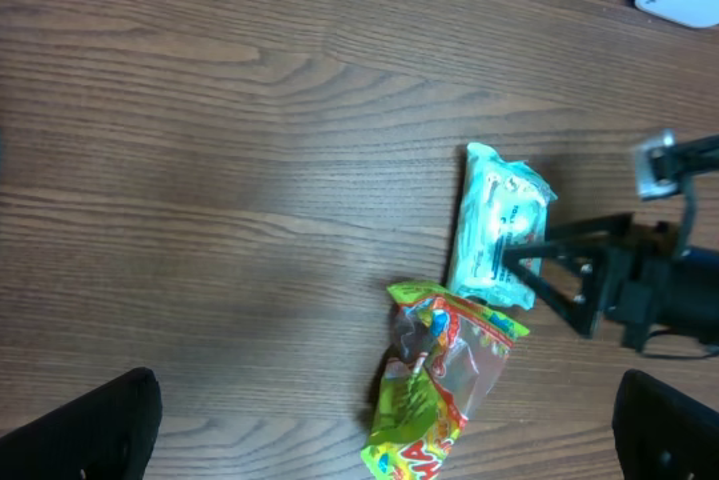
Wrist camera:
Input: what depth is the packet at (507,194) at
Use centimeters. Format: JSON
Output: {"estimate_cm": 33.6}
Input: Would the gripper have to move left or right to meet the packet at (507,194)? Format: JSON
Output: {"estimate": "right"}
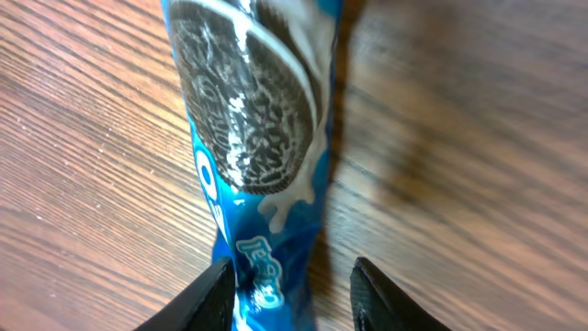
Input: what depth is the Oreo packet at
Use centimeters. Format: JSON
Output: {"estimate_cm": 5.9}
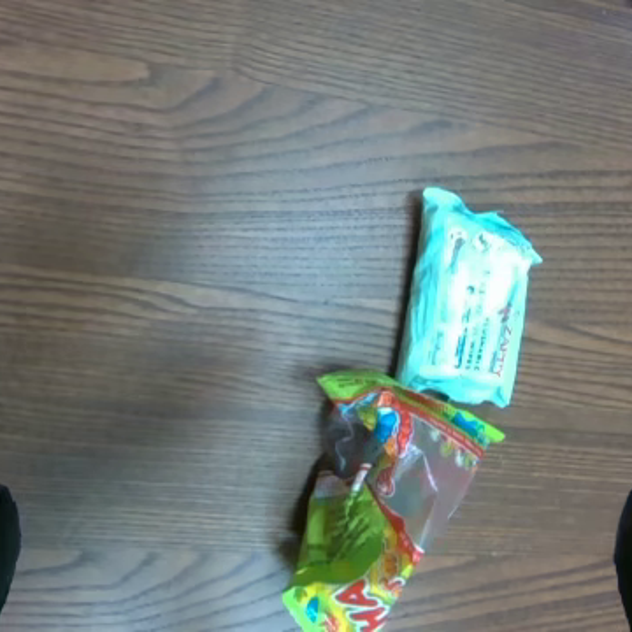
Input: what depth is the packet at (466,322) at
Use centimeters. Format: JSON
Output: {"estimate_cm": 33.8}
